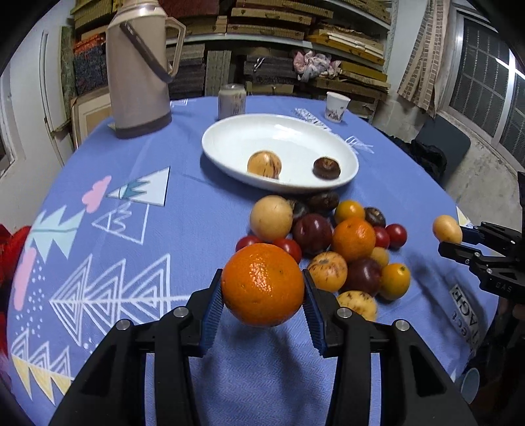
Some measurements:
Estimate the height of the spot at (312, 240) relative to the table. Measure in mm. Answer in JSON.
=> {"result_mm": 24}
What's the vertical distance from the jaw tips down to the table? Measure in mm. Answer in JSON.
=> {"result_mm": 50}
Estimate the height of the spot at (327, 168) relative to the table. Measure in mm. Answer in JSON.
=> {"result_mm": 23}
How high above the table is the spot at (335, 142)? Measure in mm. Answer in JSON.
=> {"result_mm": 24}
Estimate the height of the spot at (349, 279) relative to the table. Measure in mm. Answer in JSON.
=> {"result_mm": 23}
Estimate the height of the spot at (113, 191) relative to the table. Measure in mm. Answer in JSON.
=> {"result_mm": 0}
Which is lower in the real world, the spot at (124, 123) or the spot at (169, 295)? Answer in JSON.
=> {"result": "spot at (169, 295)"}
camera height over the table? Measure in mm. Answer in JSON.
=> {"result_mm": 171}
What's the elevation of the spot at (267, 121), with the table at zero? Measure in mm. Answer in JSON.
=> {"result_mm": 23}
